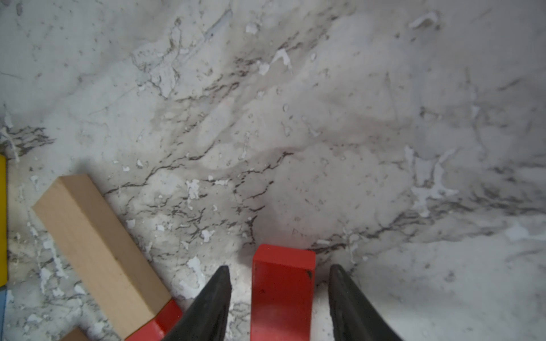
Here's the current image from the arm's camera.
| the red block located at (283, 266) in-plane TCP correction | 0.1 in right / 0.5 in up |
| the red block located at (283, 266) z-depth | 3.4 in |
